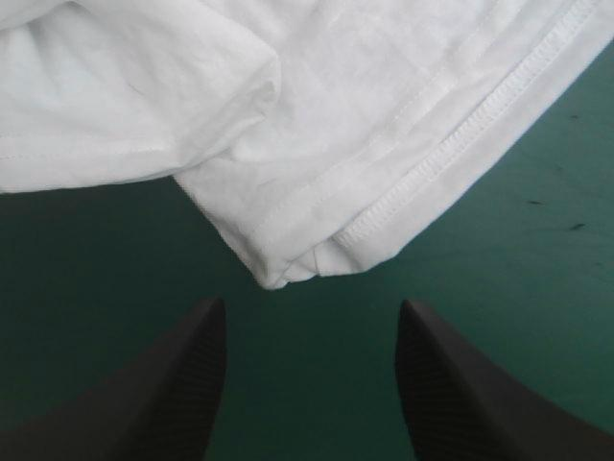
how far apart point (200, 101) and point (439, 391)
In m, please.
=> Just about 0.123 m.
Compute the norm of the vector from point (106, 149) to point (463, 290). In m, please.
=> Somewhere around 0.146 m.
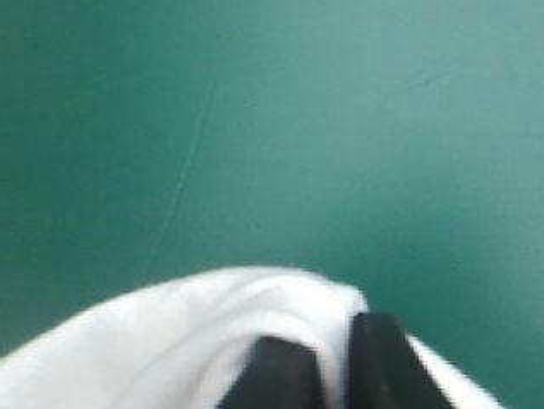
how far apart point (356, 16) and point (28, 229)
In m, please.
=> Just about 0.090 m.
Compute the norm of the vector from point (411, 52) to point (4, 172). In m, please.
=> Somewhere around 0.098 m.
